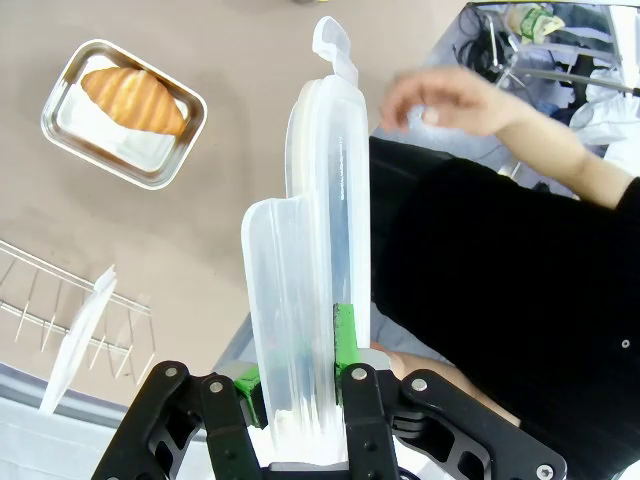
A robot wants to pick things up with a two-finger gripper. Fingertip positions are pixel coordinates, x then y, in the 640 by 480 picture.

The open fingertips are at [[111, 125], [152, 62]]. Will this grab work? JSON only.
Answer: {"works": true}

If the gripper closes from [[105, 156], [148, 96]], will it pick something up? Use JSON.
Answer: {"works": false, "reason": "finger_hits_object"}

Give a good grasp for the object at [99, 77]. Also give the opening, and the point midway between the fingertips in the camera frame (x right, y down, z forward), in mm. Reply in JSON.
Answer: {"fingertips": [[115, 127], [153, 63]], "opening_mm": 90, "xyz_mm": [-223, -182, 370]}

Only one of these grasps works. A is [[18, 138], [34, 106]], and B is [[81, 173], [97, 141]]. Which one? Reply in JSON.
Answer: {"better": "B", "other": "misses"}

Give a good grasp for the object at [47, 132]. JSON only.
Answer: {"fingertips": [[66, 160], [79, 140]]}

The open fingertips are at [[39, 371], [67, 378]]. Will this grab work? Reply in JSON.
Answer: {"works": true}

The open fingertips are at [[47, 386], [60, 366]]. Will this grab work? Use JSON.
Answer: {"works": false, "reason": "too_narrow"}

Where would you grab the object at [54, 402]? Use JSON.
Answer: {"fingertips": [[48, 348], [109, 376]]}

